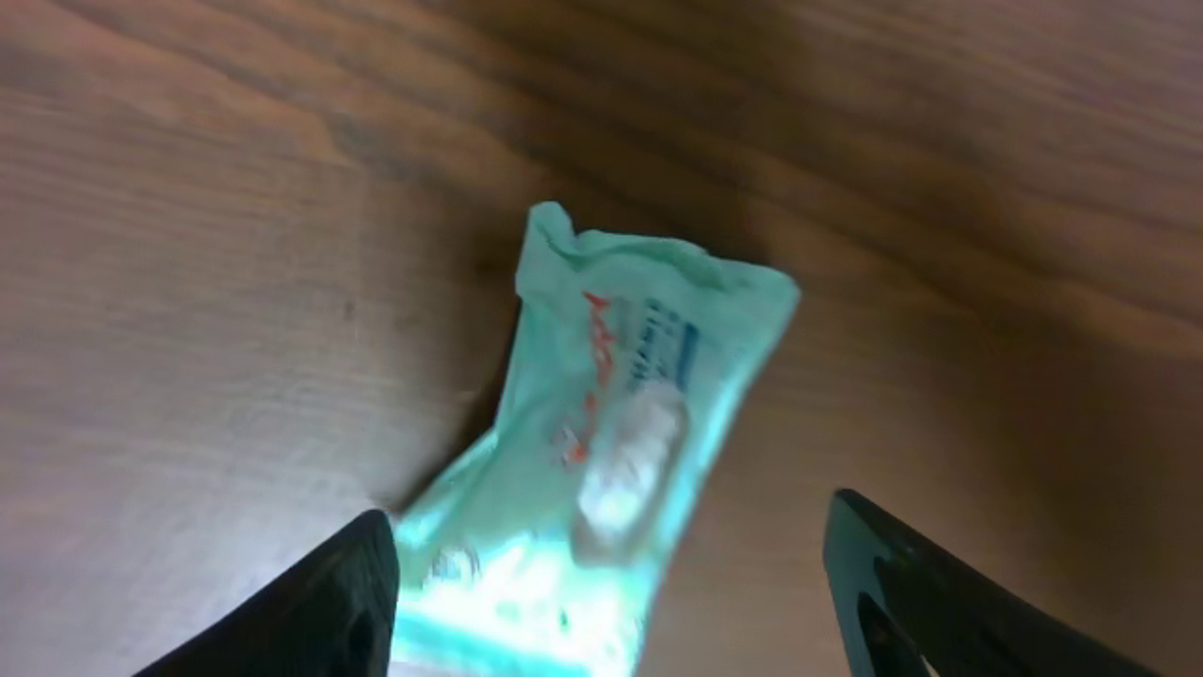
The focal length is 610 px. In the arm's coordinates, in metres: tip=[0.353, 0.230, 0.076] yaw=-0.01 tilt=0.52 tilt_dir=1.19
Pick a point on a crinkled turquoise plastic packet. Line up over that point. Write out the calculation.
Crinkled turquoise plastic packet: at (540, 533)
Going straight down, the gripper lands at: (553, 497)
Offset right in the picture: about -0.003 m
Offset up in the picture: about -0.008 m
Picture right, in the arm's axes = (cos(yaw), sin(yaw)) = (cos(-0.01), sin(-0.01)) = (1.000, -0.010)
Picture up, in the arm's axes = (-sin(yaw), cos(yaw)) = (0.010, 1.000)
Move = offset right * picture right + offset up * picture up = -0.003 * (1.000, -0.010) + (-0.008) * (0.010, 1.000) = (-0.003, -0.008) m
Target = tip + move = (0.353, 0.230) + (-0.003, -0.008) = (0.350, 0.222) m
Distance to move = sqrt((-0.003)^2 + (-0.008)^2) = 0.009 m
Lined up to begin with (within 0.02 m)? 0.009 < 0.02, so yes
